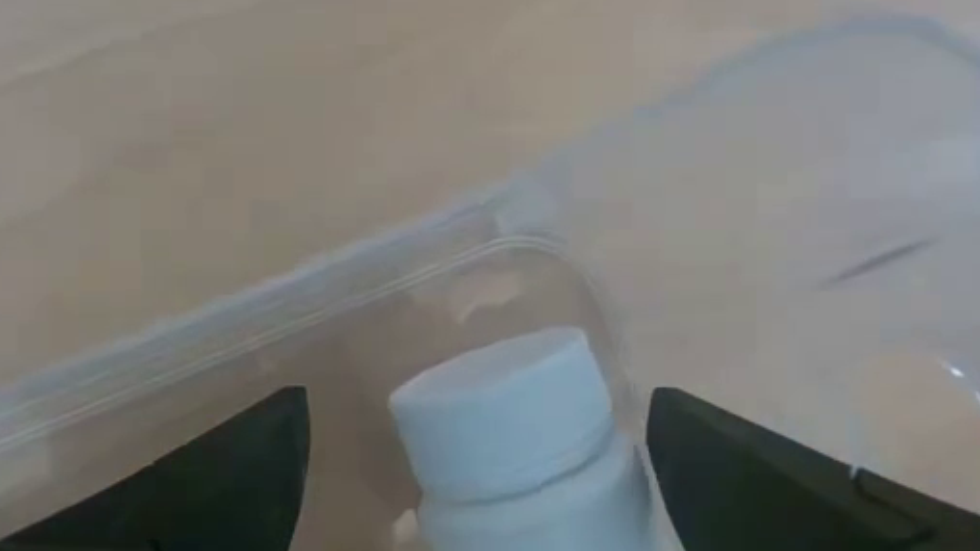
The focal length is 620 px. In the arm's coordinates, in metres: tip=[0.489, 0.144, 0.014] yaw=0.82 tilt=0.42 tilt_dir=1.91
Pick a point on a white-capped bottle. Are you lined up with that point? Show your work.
White-capped bottle: at (505, 463)
Spot straight below the gripper: (480, 430)
Offset right in the picture ≈ 0.003 m
Offset up in the picture ≈ -0.005 m
Picture right, in the arm's axes = (cos(yaw), sin(yaw)) = (cos(0.82), sin(0.82)) = (0.682, 0.731)
Picture up, in the arm's axes = (-sin(yaw), cos(yaw)) = (-0.731, 0.682)
Move = offset right * picture right + offset up * picture up = 0.003 * (0.682, 0.731) + (-0.005) * (-0.731, 0.682) = (0.006, -0.001) m
New position = tip + move = (0.489, 0.144) + (0.006, -0.001) = (0.495, 0.143) m
Distance to move = sqrt(0.006^2 + (-0.001)^2) = 0.006 m
Lined up (within 0.02 m)? 0.006 < 0.02, so yes
